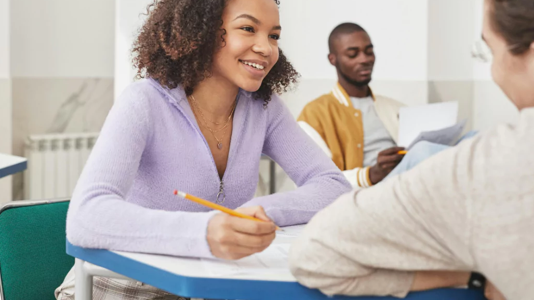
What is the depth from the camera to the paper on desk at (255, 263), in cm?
106.5
